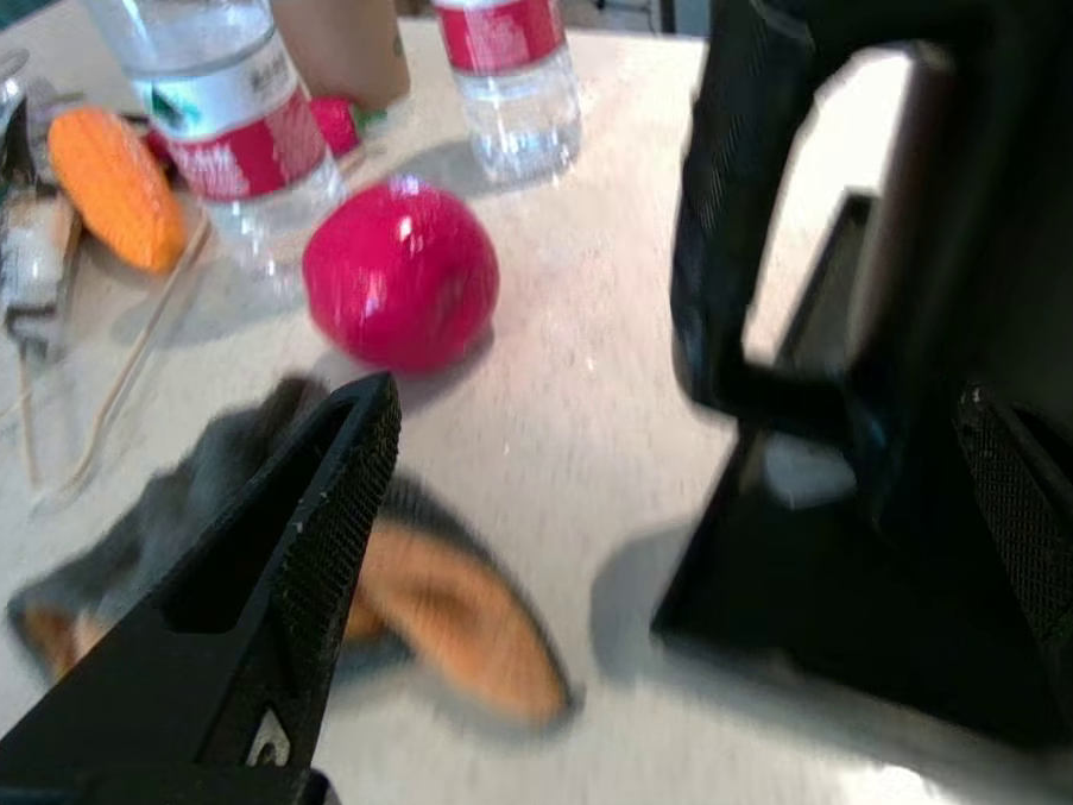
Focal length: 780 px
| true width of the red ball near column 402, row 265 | 76 mm. |
